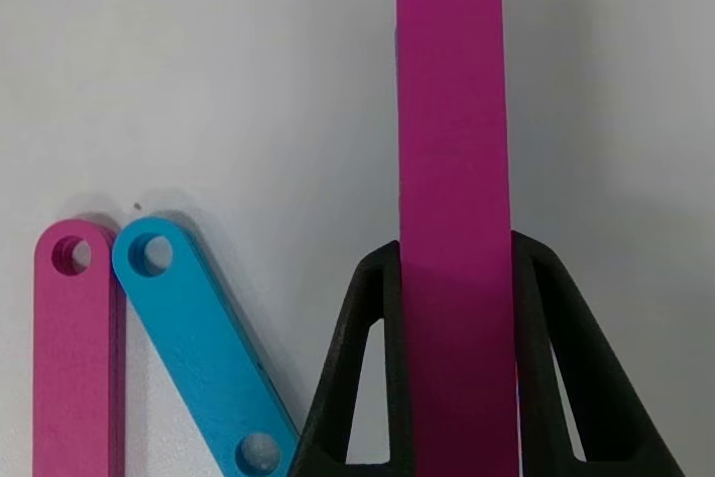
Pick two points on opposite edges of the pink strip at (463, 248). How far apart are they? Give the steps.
True size ≈ 2.1 cm
Edges: (399, 251), (512, 246)
Size in the image = √((512 − 399)² + (251 − 246)²) = 113 px
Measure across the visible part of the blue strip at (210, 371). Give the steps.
True size ≈ 1.9 cm
Edges: (178, 389), (255, 348)
Size in the image = √((255 − 178)² + (389 − 348)²) = 87 px
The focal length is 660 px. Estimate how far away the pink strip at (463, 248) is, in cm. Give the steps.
Depth = focal length × true size / size in the image = 660 × 2.1 / 113 = 12.3 cm
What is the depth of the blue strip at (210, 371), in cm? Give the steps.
Depth = focal length × true size / size in the image = 660 × 1.9 / 87 = 14.4 cm
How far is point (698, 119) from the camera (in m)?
0.149
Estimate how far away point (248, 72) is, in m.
0.153
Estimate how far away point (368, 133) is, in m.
0.152
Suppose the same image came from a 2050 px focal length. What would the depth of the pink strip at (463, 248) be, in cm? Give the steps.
Depth = focal length × true size / size in the image = 2050 × 2.1 / 113 = 38.1 cm
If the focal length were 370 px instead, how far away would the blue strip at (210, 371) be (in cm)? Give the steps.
Depth = focal length × true size / size in the image = 370 × 1.9 / 87 = 8.1 cm
